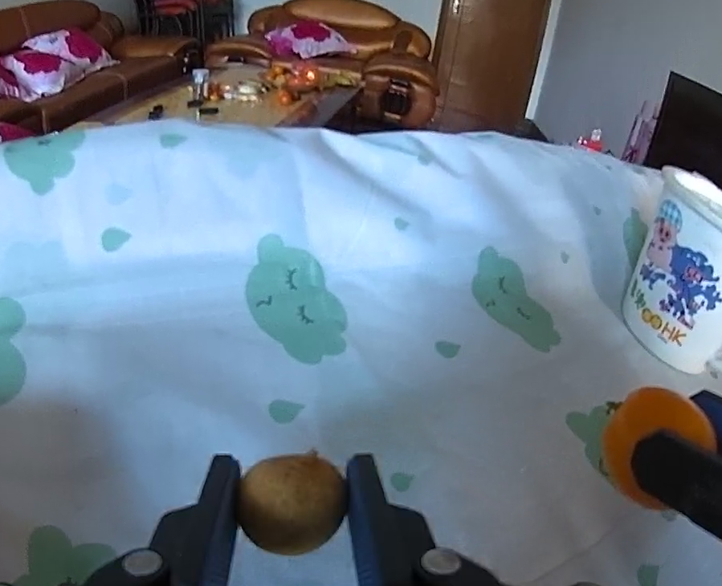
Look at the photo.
From where this photo was taken, how far away is the point at 405,59? No need to be exact. Reply in plain English.
Measured from the camera, the point at 405,59 is 3131 millimeters away.
Need depth of the small brownish-yellow round fruit at 293,502 from the camera. No need to be exact. Reply in plain English.
The small brownish-yellow round fruit at 293,502 has a depth from the camera of 98 millimeters.
Camera-to-point at 673,257 range? No need to be exact. Reply in plain English.
From where the picture was taken, the point at 673,257 is about 235 millimeters away.
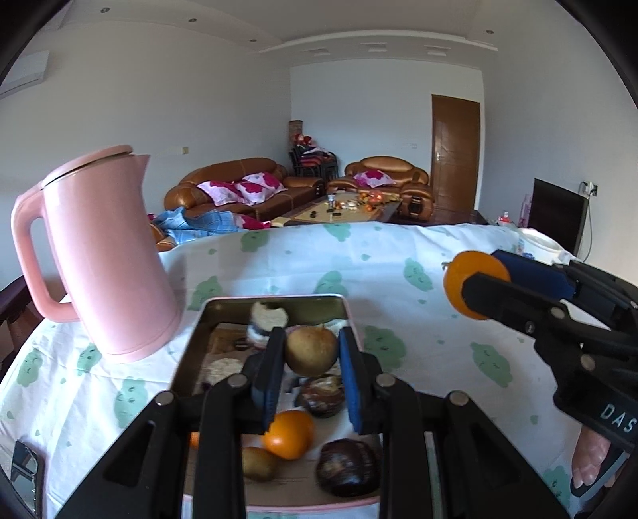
From where this photo was taken, how far away is the point at 400,414? No need to be exact. Reply in plain English.
Measured from the camera, the point at 400,414 is 60 millimeters away.
Need depth of the point at 296,114 from the camera. No need to be exact. Reply in plain English.
The point at 296,114 has a depth from the camera of 3952 millimeters.
Camera-to-metal tray at 195,339 range? No need to be exact. Reply in plain English.
From where the picture was taken, the metal tray at 195,339 is about 202 millimeters away.
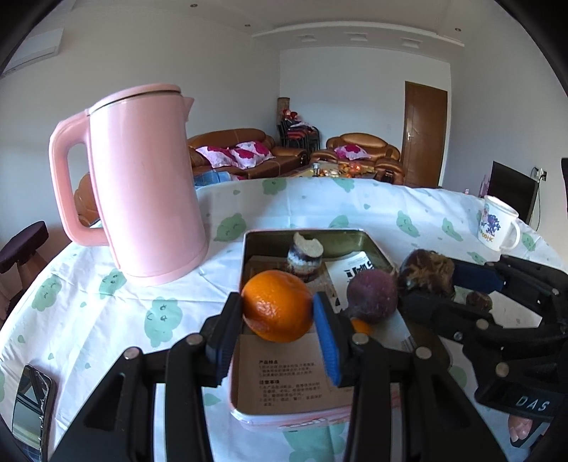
From where this photo was taken, how far away is the point at 440,162? No need to be exact. Reply in plain English.
Measured from the camera, the point at 440,162 is 3136 millimeters away.
Need depth of the pink tin tray at 291,419 from the camera. No need to be exact. Reply in plain English.
The pink tin tray at 291,419 has a depth from the camera of 87 millimeters.
Camera-to-small capped jar at 304,257 range? No need to be exact. Reply in plain English.
From where the picture was taken, the small capped jar at 304,257 is about 228 millimeters away.
